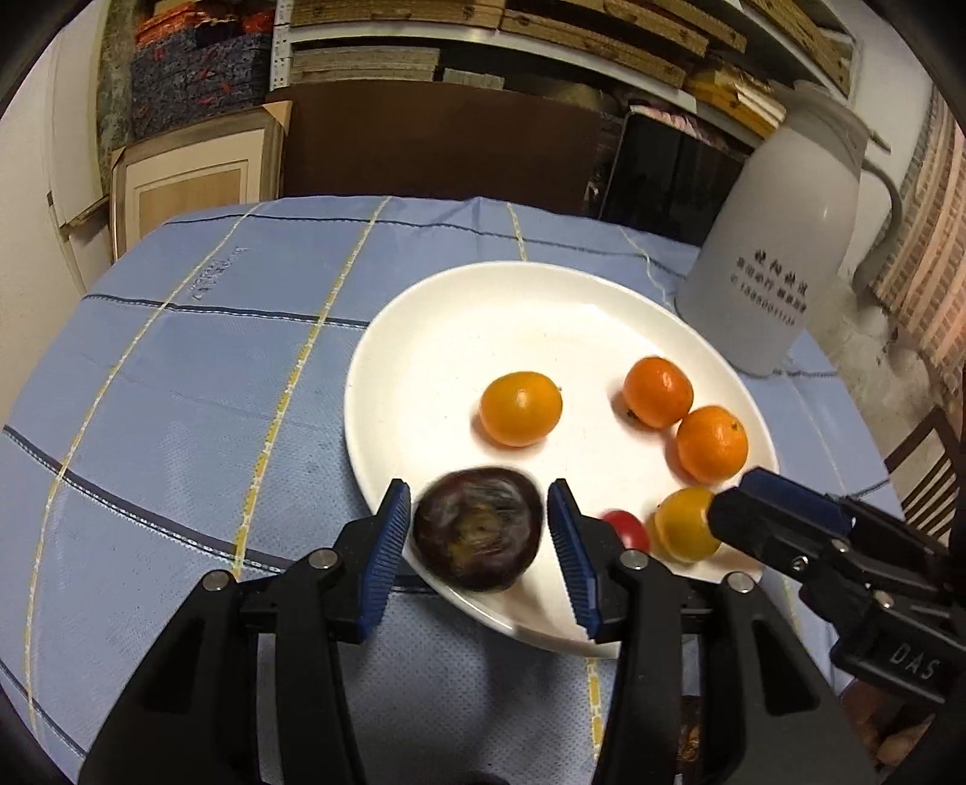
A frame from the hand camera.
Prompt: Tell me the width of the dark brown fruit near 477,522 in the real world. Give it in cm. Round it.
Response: roughly 4 centimeters

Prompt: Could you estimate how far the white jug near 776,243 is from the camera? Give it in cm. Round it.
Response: roughly 22 centimeters

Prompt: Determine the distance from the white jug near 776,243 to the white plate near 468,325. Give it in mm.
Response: roughly 270 millimeters

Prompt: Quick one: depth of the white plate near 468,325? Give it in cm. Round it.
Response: roughly 23 centimeters

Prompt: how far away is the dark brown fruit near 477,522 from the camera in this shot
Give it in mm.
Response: roughly 103 millimeters

